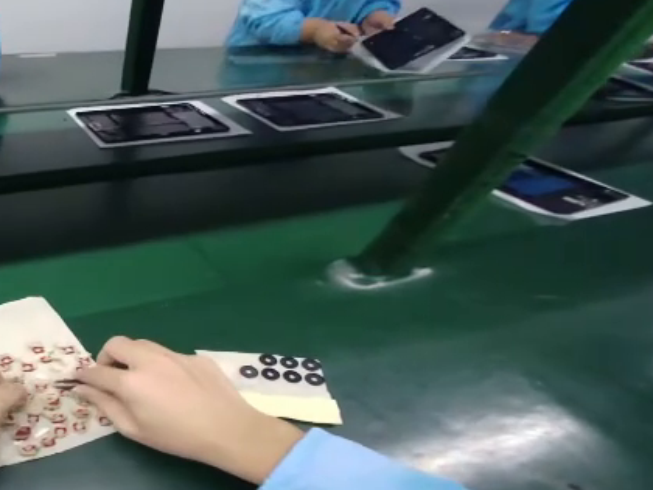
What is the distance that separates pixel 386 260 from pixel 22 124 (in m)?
0.828

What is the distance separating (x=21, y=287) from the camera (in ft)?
1.438

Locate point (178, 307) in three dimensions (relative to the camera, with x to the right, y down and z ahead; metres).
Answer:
(-0.132, 0.081, 0.487)

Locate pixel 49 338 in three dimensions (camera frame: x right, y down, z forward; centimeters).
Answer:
(-22.7, 10.9, 38.9)

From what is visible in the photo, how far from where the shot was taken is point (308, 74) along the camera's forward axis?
1.563 m

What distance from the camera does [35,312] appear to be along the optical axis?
1.344 ft

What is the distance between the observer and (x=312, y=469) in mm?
308

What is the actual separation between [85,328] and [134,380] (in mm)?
141

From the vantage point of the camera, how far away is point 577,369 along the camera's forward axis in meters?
0.614

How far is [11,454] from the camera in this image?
0.290m

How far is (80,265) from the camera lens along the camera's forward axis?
501mm

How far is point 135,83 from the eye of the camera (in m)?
0.950

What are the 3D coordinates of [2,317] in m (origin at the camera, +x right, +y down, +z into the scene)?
(-0.280, 0.087, 0.391)

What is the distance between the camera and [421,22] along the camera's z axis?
1.606 meters

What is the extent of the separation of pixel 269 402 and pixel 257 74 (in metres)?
1.242
